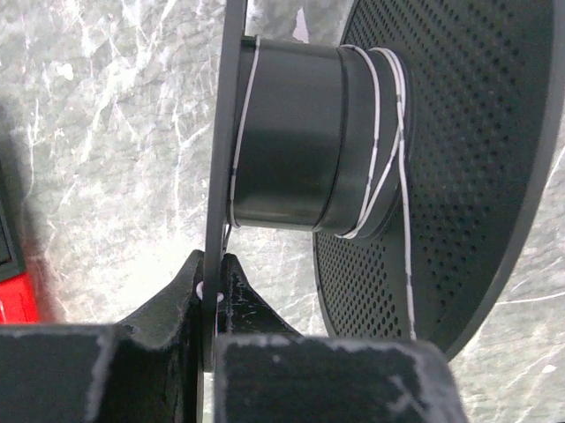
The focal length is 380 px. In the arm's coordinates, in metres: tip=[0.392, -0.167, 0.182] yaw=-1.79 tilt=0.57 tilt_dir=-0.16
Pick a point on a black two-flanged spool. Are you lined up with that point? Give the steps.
Black two-flanged spool: pixel (482, 50)
Where the gripper would land: (234, 170)
Error right in the picture ≈ 0.072 m
Error up in the picture ≈ 0.073 m
Picture right, in the arm's axes = (cos(yaw), sin(yaw)) = (cos(-1.79), sin(-1.79)) = (-0.217, -0.976)
Picture up, in the arm's axes = (-sin(yaw), cos(yaw)) = (0.976, -0.217)
Move = error right × picture right + error up × picture up = 0.072 × (-0.217, -0.976) + 0.073 × (0.976, -0.217) = (0.056, -0.086) m
Goal = tip + move = (0.392, -0.167) + (0.056, -0.086) = (0.448, -0.253) m
Distance to move = √(0.056² + (-0.086)²) = 0.103 m
Lined up (within 0.02 m)? 0.103 ≥ 0.02, so no
